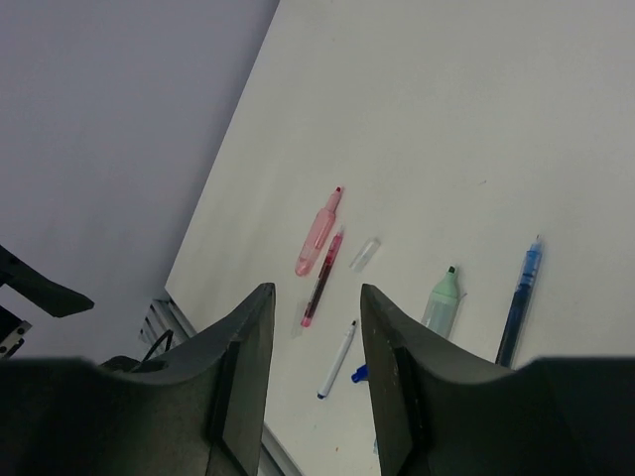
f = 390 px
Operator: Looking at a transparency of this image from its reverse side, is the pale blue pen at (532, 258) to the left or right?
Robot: left
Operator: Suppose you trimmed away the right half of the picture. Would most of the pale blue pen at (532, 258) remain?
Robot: no
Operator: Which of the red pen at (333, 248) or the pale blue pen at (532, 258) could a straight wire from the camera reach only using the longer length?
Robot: the red pen
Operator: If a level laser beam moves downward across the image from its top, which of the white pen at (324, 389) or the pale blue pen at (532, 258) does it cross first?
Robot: the pale blue pen
